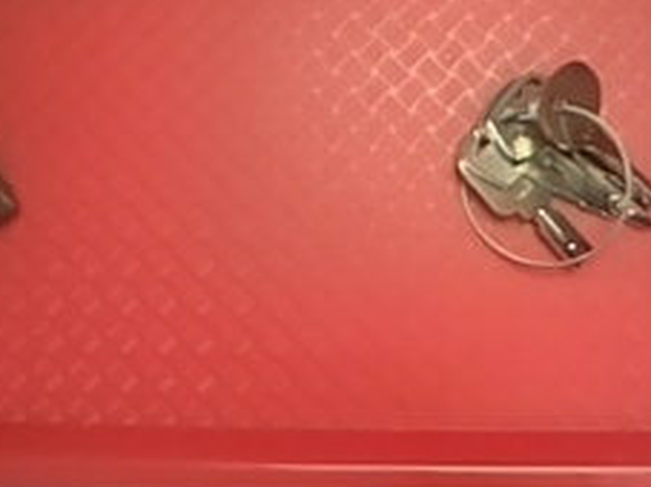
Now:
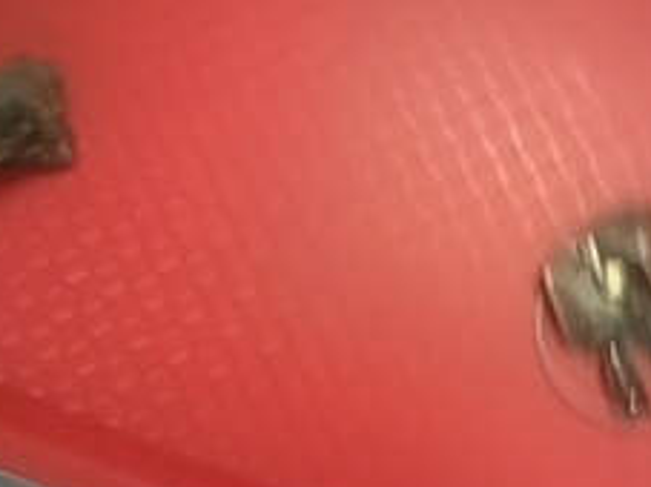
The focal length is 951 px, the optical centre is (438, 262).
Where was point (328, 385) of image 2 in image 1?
[305, 324]
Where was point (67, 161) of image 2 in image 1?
[11, 209]
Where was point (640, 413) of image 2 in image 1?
[582, 254]
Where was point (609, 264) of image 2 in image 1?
[511, 136]
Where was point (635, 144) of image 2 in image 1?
[502, 25]
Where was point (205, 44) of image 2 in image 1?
[97, 66]
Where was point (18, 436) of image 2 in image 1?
[51, 456]
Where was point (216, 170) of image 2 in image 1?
[144, 172]
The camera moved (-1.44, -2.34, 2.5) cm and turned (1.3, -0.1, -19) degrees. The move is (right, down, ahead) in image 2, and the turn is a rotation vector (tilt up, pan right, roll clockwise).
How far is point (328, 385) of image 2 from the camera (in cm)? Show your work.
Match in image 1: (305, 324)
Lens distortion: small
Corrected for the turn = (305, 324) rotated by (-1.3, 0.1, 19) degrees = (290, 299)
Parallax in y = 299 - 385 = -86 px
Pixels from centre = 299 - 262 = 37 px
Depth = (focal length * move down - pixels from centre * move ahead) / parallax = (951 * (-2.34) - 37 * 2.5) / (-86) = (-2225.34 - 92.5) / (-86) = -2317.84 / (-86) = 27.0 cm
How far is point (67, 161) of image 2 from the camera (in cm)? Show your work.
Match in image 1: (11, 209)
Lens distortion: small
Corrected for the turn = (11, 209) rotated by (-1.3, 0.1, 19) degrees = (51, 95)
Parallax in y = 95 - 161 = -66 px
Pixels from centre = 95 - 262 = -167 px
Depth = (focal length * move down - pixels from centre * move ahead) / parallax = (951 * (-2.34) - (-167) * 2.5) / (-66) = (-2225.34 - (-417.5)) / (-66) = -1807.84 / (-66) = 27.4 cm
